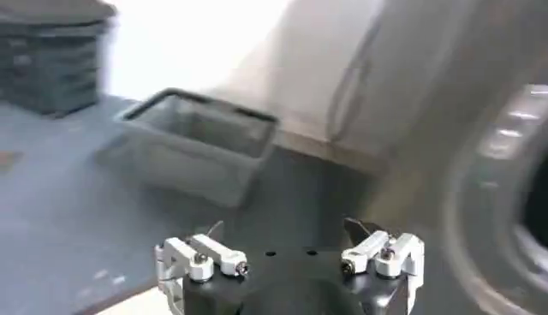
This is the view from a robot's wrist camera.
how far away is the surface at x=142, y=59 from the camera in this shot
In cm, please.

The depth is 137 centimetres.

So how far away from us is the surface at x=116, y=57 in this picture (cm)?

About 139 centimetres.

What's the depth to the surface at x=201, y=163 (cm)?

Estimated at 87 centimetres.

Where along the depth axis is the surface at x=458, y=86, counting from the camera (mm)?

That's 304 millimetres.

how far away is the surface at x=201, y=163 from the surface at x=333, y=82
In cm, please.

68 centimetres or so.

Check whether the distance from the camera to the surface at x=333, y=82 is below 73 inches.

Yes

